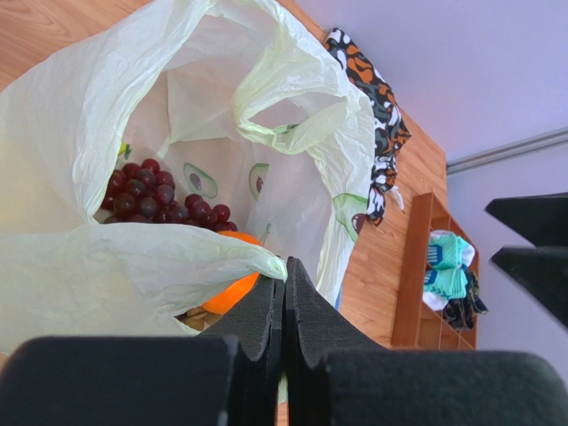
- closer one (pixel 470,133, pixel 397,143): pixel 397,143
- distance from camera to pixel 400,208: 819 mm
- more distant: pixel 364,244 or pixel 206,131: pixel 364,244
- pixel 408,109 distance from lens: 923 mm
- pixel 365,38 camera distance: 753 mm
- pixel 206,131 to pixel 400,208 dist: 491 mm
